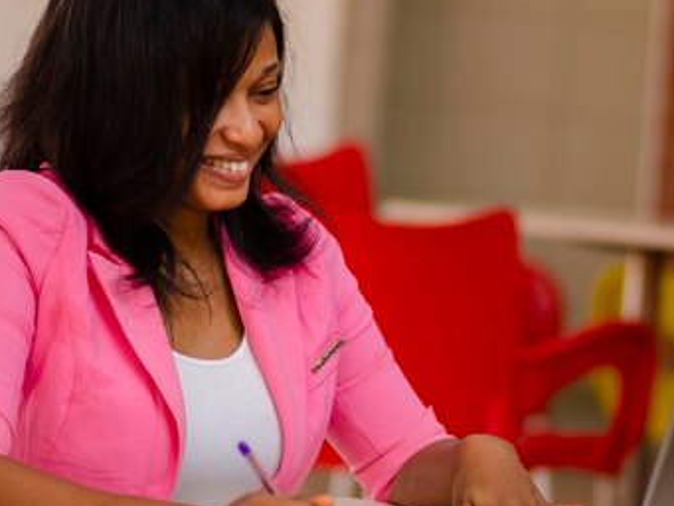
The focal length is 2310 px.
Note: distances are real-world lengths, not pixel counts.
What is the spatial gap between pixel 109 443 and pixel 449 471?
37 centimetres

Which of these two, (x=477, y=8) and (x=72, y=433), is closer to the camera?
(x=72, y=433)

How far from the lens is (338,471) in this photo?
15.0 feet

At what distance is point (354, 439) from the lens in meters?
2.49

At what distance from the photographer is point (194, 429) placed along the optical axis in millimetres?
2257

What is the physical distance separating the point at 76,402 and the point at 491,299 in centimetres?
208

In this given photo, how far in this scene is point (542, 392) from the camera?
14.3ft

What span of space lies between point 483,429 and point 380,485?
1.81m

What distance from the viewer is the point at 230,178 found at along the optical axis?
2317 mm

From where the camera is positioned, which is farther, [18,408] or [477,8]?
[477,8]

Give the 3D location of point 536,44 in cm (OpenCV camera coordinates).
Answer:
(74, -77, 854)

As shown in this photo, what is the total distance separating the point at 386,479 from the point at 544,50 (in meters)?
6.22

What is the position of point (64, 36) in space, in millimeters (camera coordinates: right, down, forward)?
(-272, -216, 2299)

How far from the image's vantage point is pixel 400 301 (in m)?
4.17

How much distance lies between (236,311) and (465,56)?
623 centimetres

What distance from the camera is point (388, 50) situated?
27.9 ft

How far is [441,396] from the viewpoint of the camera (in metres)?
4.23

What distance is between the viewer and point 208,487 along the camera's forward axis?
2285mm

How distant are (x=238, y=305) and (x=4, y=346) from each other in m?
0.34

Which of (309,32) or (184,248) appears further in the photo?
(309,32)

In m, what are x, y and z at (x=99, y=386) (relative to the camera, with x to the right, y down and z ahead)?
(-0.23, 0.13, 2.19)
